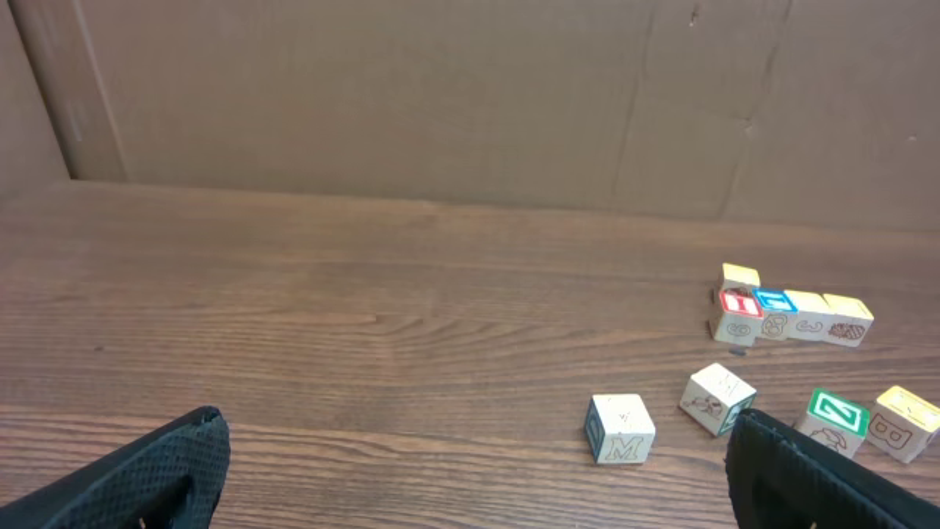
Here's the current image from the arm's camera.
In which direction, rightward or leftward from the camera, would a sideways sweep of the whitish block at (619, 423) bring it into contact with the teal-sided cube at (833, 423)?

rightward

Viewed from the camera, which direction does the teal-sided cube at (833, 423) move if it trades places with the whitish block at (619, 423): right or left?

left

